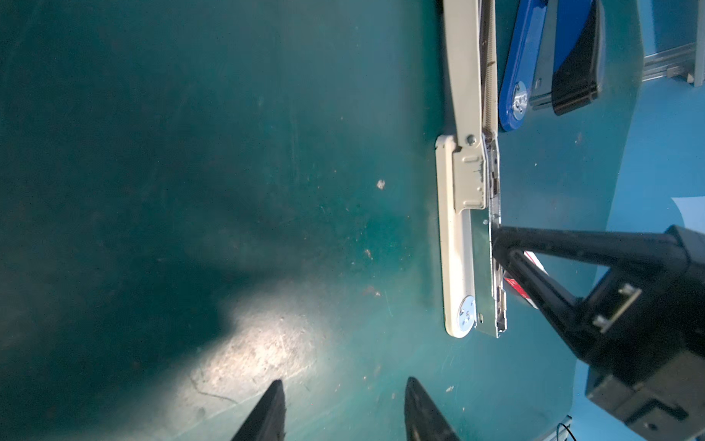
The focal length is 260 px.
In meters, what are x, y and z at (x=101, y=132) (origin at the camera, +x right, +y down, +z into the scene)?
(-0.079, -0.026, 0.080)

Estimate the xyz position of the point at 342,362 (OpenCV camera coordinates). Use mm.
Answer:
(-6, 79, 146)

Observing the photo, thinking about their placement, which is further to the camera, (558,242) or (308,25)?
(558,242)

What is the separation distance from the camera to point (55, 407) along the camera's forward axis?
75 mm

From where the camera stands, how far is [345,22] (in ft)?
0.431

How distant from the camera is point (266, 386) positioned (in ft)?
0.390

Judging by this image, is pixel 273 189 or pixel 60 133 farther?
pixel 273 189

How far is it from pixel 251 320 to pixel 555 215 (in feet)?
1.265

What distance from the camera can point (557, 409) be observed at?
18.22 inches

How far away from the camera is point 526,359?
1.100ft

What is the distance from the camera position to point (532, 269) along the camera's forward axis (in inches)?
6.11

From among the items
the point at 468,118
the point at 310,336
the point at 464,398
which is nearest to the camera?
the point at 310,336

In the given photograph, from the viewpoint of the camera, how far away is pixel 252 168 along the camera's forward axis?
0.109 metres

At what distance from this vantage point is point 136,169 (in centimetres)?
8.6

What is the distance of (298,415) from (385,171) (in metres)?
0.136

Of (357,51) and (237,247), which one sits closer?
(237,247)

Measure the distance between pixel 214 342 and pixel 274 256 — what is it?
41 mm

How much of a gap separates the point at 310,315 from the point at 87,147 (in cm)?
10.5

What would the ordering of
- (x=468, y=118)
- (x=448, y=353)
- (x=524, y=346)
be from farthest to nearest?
(x=524, y=346) → (x=448, y=353) → (x=468, y=118)

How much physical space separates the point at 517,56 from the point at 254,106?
0.722ft

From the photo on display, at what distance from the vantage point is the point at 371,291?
156 millimetres

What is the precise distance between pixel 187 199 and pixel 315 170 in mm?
56

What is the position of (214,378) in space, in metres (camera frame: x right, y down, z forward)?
(-0.059, 0.063, 0.104)
